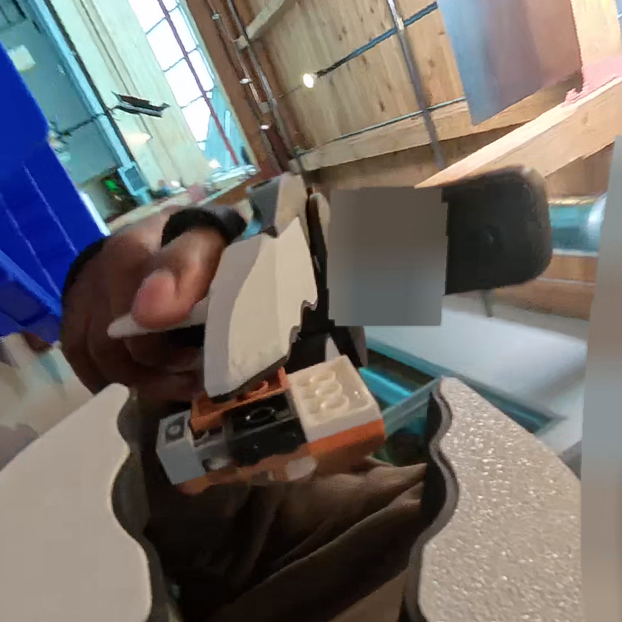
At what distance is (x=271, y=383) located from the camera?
141 mm

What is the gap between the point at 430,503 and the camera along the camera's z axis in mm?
98

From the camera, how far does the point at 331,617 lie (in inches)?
14.01

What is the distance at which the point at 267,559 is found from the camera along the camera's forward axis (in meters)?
0.40

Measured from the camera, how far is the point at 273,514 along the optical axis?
41.0 centimetres

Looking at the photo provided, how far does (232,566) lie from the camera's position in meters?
0.39

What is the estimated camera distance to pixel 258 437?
0.12m

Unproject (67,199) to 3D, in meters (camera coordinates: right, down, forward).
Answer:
(-0.184, -0.075, 0.454)

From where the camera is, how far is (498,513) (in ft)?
0.28

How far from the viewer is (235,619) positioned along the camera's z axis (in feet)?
1.20

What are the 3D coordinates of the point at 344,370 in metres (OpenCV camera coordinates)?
(0.008, 0.017, 0.140)
